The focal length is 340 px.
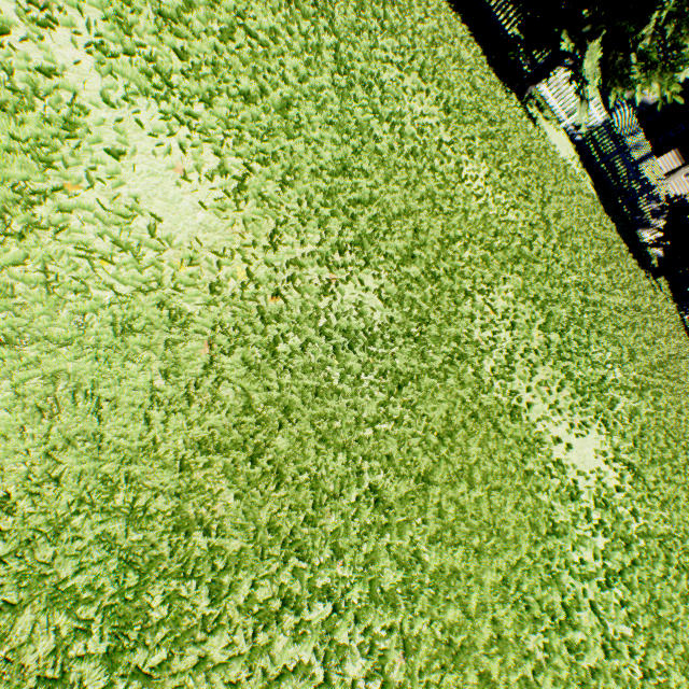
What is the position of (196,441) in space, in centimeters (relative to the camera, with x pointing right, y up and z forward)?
(-91, -60, 212)

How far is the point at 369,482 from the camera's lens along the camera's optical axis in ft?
9.28

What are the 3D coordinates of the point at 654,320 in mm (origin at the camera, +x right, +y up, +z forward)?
(10437, 817, 11617)

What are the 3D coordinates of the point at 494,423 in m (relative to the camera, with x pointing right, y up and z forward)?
(1.79, -0.94, 4.11)

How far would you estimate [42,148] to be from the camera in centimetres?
224

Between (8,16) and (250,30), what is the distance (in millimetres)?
2359

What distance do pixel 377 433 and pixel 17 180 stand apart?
301 cm

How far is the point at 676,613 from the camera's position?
16.8ft

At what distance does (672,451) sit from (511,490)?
683 cm

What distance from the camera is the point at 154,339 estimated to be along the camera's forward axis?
219cm

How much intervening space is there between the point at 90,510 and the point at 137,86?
3182 millimetres

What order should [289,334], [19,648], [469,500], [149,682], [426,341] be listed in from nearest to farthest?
[19,648], [149,682], [289,334], [469,500], [426,341]

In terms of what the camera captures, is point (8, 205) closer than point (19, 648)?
No

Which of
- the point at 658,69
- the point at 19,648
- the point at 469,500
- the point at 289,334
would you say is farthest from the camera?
the point at 658,69

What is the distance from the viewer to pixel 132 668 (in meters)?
1.64

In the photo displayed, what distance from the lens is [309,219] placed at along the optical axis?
11.3 ft

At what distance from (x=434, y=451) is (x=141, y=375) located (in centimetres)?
252

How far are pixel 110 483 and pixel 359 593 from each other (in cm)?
178

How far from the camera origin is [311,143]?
391cm

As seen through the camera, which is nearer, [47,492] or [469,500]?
[47,492]

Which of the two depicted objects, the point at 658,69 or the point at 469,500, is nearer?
the point at 469,500

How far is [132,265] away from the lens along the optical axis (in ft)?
7.53

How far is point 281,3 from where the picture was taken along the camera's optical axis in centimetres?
453
